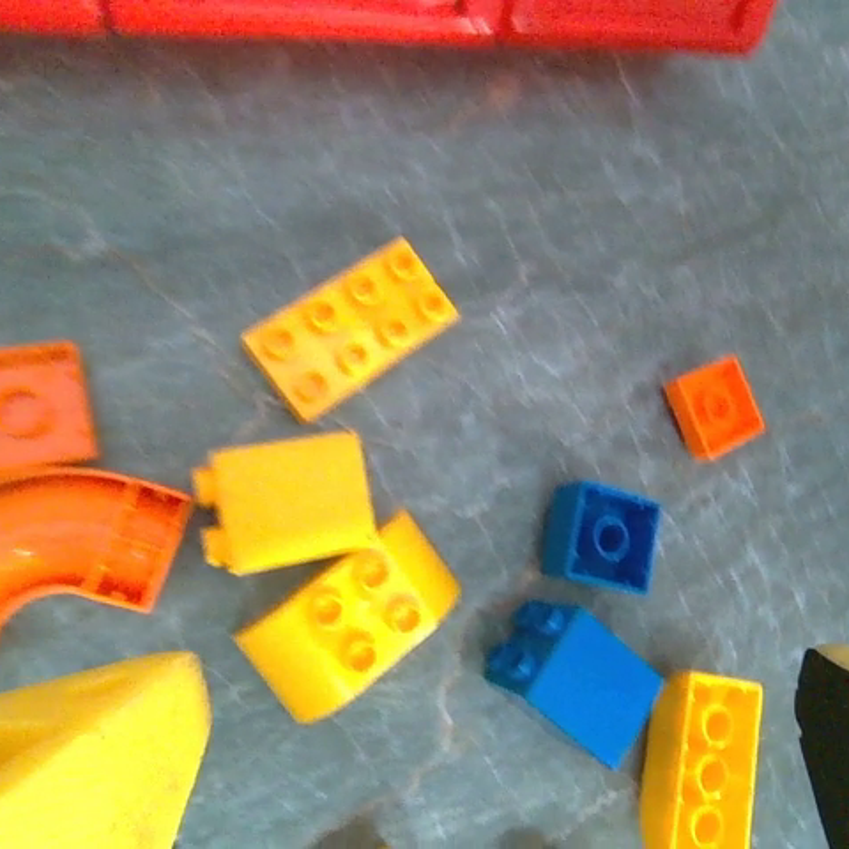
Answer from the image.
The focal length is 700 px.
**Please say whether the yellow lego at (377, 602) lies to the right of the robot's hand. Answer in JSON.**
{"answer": false}

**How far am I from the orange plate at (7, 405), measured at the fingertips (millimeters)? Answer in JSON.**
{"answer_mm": 157}

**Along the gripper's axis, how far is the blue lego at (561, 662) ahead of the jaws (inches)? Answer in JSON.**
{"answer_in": 3.4}

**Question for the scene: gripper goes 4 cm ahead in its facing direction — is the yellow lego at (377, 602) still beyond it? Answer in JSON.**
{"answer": true}

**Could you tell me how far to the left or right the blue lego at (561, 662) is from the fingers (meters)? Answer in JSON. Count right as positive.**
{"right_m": 0.019}

